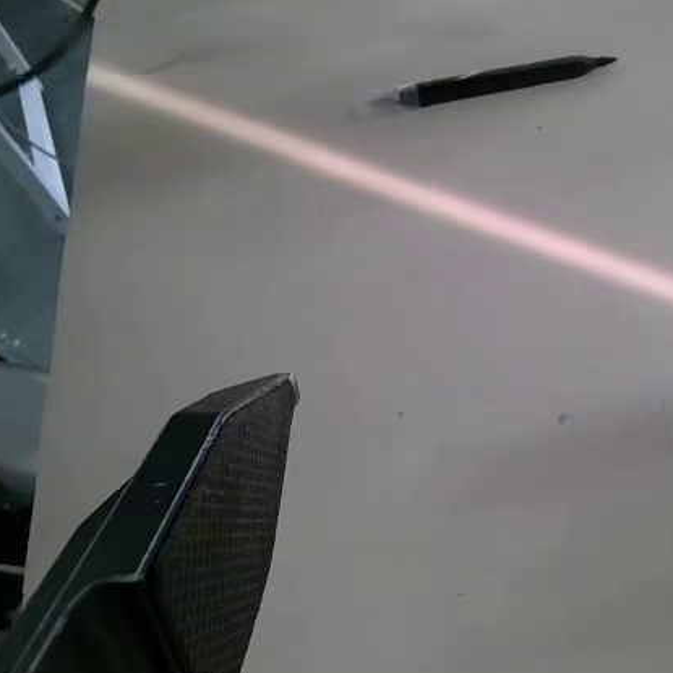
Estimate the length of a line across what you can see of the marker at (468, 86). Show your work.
Real size: about 13.4 cm
Endpoints: (370, 104), (615, 61)
Size in pixels = sqrt((615 - 370)^2 + (104 - 61)^2) = 249 px
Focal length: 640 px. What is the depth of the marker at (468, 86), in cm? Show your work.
Depth = focal length * real size / size in pixels = 640 * 13.4 / 249 = 34.4 cm
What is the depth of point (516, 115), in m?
0.328
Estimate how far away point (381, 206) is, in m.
0.300
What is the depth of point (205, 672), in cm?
6.6
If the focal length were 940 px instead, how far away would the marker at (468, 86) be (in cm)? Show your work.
Depth = focal length * real size / size in pixels = 940 * 13.4 / 249 = 50.6 cm
